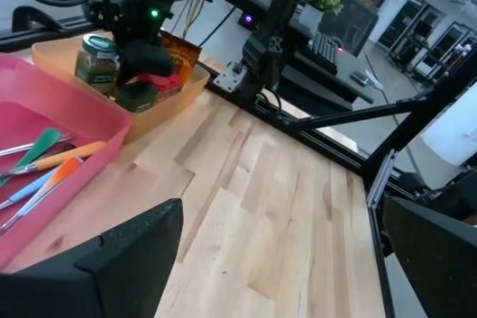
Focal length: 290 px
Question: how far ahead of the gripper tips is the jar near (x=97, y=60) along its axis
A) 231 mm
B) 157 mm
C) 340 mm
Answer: C

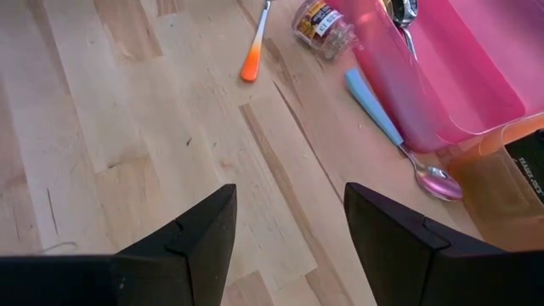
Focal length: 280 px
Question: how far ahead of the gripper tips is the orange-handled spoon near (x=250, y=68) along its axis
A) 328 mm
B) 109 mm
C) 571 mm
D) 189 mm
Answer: D

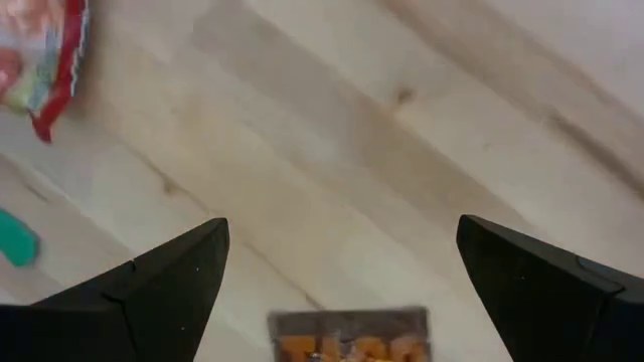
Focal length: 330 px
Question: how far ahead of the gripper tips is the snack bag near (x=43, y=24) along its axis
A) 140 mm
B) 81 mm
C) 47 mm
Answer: C

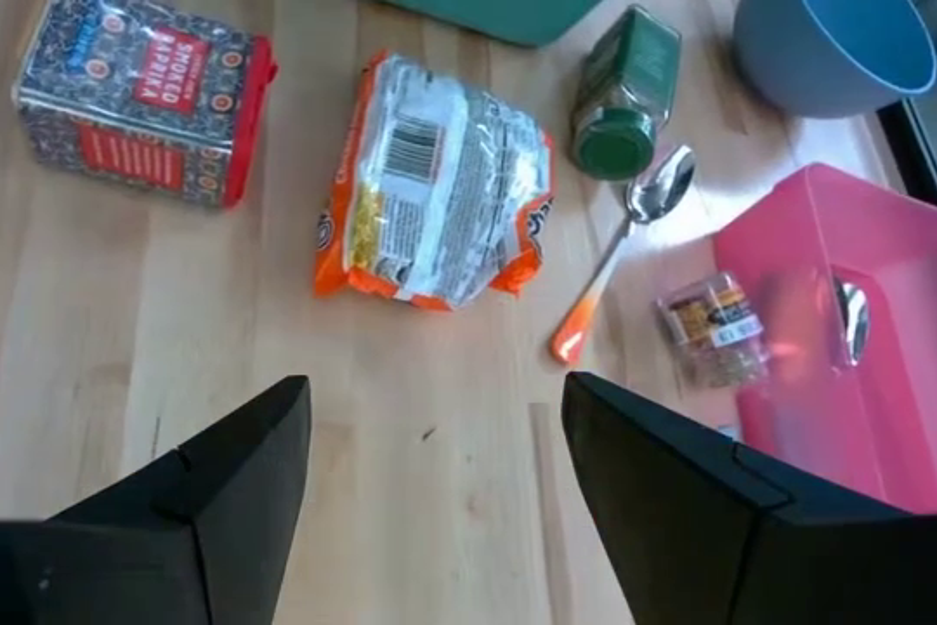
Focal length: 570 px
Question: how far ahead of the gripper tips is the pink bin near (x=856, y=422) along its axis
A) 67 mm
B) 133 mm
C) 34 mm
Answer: B

